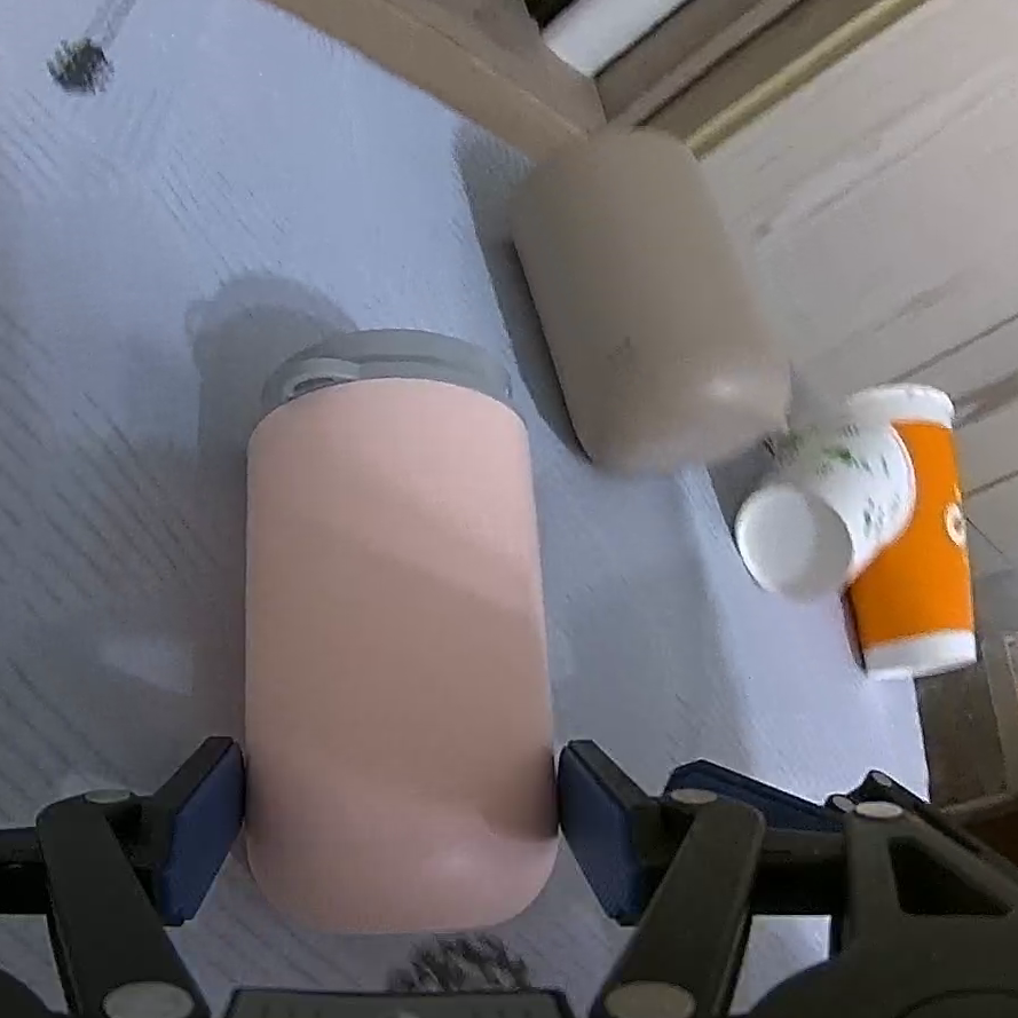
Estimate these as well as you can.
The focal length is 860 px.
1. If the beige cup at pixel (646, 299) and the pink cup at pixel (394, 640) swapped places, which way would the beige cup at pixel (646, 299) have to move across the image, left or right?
left
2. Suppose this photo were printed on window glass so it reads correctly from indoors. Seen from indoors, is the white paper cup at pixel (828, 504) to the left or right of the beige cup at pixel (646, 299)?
right
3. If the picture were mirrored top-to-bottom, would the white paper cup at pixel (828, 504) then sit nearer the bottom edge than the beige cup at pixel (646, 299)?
no
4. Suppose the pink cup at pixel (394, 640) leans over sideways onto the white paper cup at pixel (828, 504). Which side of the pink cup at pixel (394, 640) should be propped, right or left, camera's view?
right
